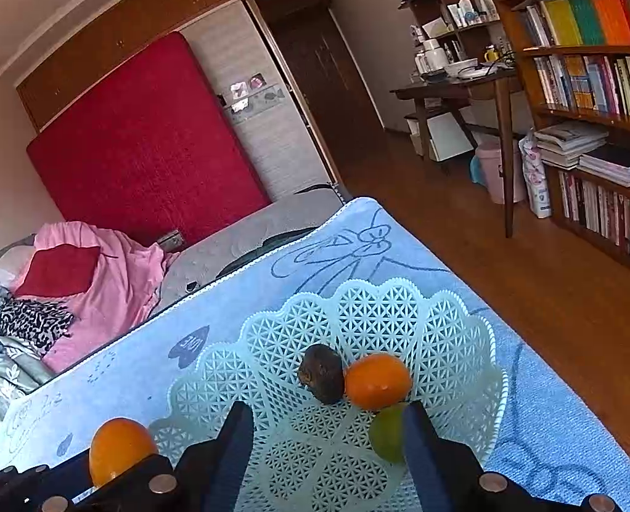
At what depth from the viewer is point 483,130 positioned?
230.8 cm

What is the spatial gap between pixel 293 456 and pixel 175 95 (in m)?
3.086

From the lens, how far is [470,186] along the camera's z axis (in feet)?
7.644

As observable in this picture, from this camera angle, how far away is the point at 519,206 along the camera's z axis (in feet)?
6.026

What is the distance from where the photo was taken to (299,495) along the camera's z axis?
190 mm

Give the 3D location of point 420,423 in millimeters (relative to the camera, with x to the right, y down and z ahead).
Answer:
(30, 48, 99)

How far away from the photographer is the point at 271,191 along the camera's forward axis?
3329 mm

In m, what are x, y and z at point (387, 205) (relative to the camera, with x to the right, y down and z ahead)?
(0.503, -0.362, 2.626)

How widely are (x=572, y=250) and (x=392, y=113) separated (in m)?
3.617

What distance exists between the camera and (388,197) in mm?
2772

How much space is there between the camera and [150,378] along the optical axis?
1.329ft

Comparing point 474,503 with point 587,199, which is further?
point 587,199

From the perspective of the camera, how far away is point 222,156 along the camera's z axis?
292.8cm

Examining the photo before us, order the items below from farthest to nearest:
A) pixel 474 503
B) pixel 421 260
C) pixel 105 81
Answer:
pixel 105 81 > pixel 421 260 > pixel 474 503

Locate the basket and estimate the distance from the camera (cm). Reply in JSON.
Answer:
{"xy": [328, 485], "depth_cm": 18.8}

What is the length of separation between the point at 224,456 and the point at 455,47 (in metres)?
2.382

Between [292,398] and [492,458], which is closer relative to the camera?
[492,458]

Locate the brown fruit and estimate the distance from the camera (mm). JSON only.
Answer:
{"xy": [322, 373], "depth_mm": 242}

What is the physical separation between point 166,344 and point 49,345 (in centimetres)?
100.9
